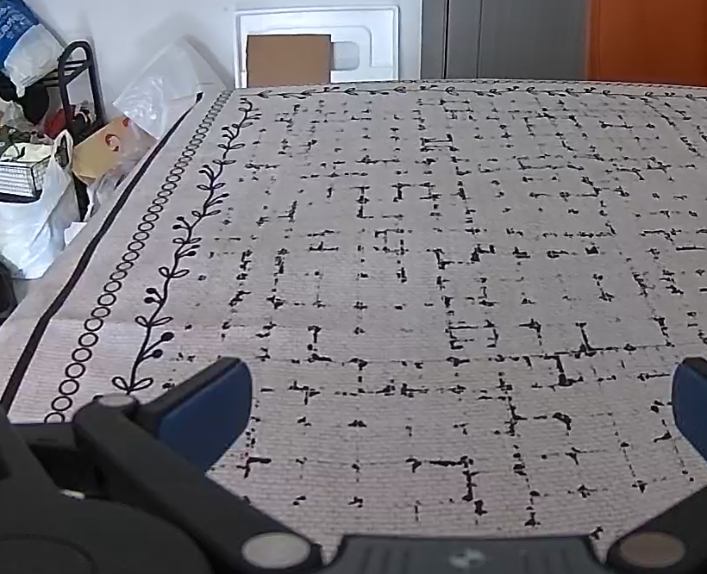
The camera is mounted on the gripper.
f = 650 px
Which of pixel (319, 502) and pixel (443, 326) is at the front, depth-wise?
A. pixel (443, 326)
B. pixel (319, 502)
B
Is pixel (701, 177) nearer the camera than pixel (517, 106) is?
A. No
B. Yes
B
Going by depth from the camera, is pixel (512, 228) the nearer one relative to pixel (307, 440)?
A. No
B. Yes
A
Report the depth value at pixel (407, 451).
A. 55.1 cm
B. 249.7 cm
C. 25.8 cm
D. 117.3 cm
C
